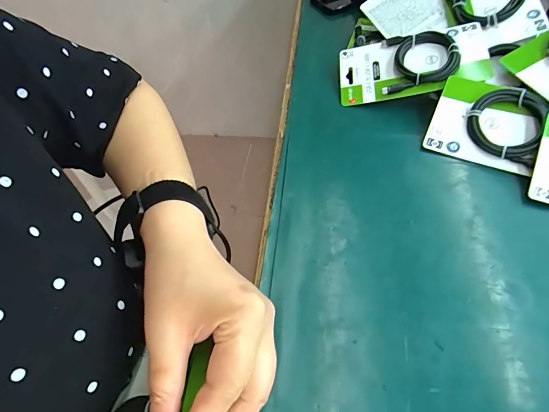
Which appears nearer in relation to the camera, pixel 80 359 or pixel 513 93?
pixel 80 359

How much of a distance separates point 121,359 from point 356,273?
0.20 m

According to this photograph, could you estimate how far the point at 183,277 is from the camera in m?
0.20

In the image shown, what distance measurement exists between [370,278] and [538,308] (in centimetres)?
14.0

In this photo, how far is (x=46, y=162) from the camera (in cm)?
21.2

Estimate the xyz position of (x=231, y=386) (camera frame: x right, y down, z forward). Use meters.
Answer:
(-0.022, 0.091, 0.179)

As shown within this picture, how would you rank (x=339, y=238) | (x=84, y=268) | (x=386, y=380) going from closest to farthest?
1. (x=84, y=268)
2. (x=386, y=380)
3. (x=339, y=238)

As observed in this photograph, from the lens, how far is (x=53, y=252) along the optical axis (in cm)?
19.1

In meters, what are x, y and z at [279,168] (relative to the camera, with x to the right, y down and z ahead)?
(0.005, -0.043, 0.412)

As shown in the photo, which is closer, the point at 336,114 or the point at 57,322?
the point at 57,322

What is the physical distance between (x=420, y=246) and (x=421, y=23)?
0.37 m

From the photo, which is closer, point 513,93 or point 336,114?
point 513,93

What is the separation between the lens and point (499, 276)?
318 mm

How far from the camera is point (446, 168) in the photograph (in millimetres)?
397

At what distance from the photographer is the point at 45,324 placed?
178mm

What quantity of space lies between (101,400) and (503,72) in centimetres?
52.6

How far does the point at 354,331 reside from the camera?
0.29m

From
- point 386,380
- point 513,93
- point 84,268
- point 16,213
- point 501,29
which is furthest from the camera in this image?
point 501,29

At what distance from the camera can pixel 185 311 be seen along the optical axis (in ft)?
0.63

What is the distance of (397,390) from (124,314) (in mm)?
204

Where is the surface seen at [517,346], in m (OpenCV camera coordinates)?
(0.193, 0.111, 0.281)

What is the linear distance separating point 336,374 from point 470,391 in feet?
0.32

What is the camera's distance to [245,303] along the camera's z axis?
190mm
